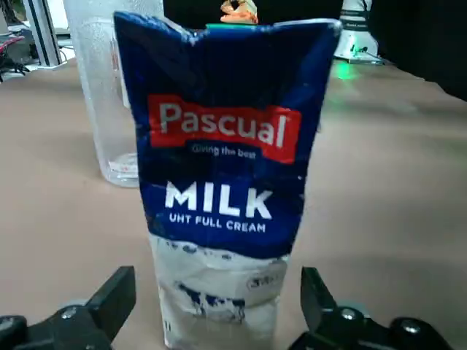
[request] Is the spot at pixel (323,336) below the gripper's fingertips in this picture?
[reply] Yes.
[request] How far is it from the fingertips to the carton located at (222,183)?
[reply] I'd put it at 6.5 cm.
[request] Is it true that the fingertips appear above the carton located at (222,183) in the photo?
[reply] No.
